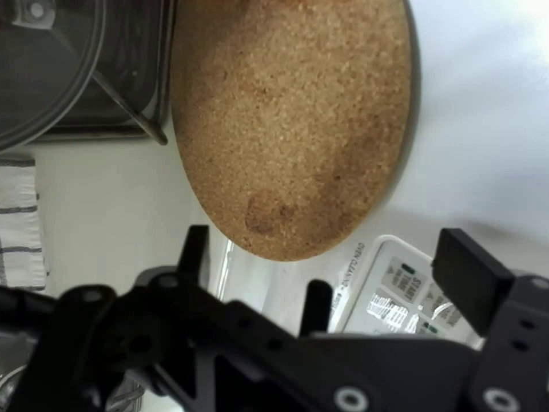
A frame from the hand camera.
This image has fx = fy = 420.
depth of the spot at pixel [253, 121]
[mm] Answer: 231
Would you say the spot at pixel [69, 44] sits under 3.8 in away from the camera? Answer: No
